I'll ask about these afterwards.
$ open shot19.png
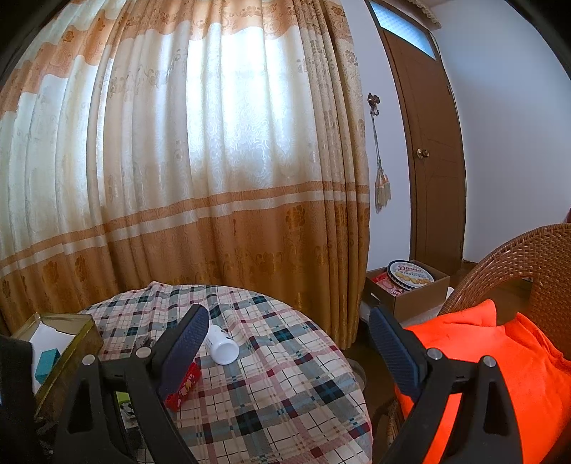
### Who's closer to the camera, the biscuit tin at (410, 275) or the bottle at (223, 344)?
bottle

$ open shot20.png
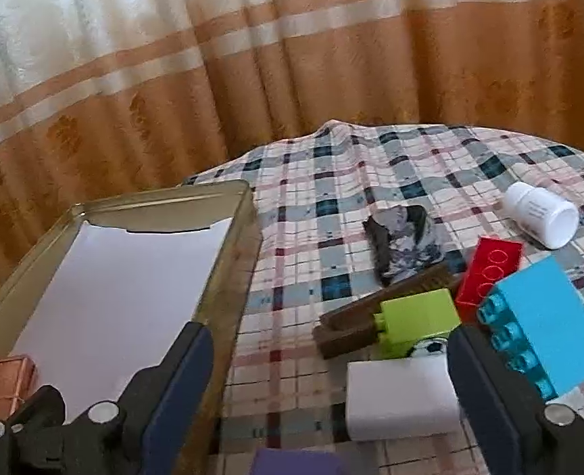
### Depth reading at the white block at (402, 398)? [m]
0.177

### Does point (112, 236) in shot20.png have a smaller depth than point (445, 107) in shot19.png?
yes

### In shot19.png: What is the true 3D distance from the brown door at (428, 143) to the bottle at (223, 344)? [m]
1.493

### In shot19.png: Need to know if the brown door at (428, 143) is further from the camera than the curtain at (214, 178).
yes

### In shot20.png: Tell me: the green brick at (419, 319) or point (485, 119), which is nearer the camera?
green brick at (419, 319)

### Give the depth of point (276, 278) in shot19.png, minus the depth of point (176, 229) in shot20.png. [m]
0.400

